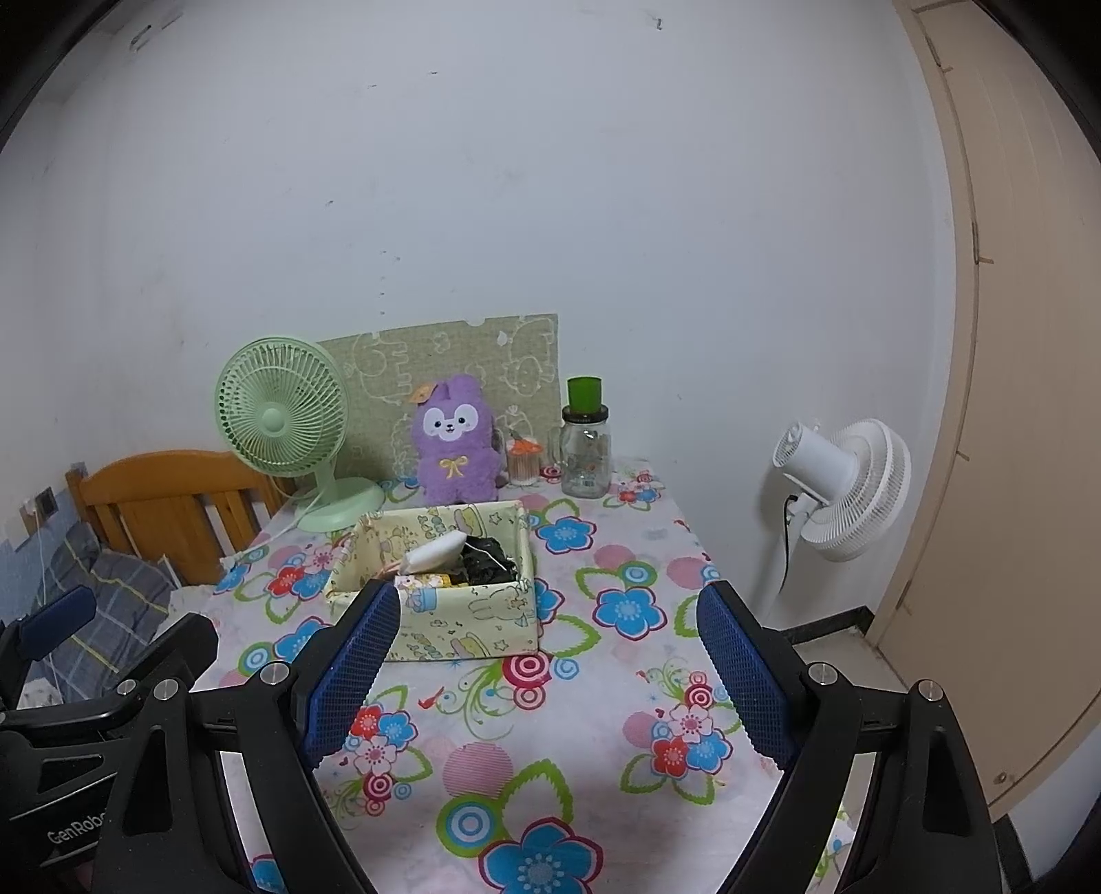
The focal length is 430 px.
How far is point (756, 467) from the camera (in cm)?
84.9
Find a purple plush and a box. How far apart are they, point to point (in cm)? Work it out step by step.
Purple plush: at (453, 426), depth ~ 67.0 cm
Box: at (449, 622), depth ~ 36.2 cm
Gap across the image ~ 21.9 cm
Depth gap = 67.0 - 36.2 = 30.8 cm
Distance = sqrt(gap across the image**2 + depth gap**2) = sqrt(21.9**2 + 30.8**2) = 37.8 cm
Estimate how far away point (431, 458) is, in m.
0.66
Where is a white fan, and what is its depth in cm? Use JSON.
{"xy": [854, 476], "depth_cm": 63.5}
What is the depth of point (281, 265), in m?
0.60
